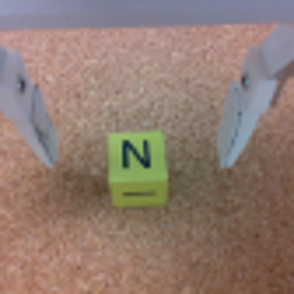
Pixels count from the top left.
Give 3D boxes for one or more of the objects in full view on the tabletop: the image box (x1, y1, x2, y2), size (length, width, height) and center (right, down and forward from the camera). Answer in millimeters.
yellow-green letter cube: [108, 130, 168, 206]; [35, 34, 37]; [-6, 16, 232] mm

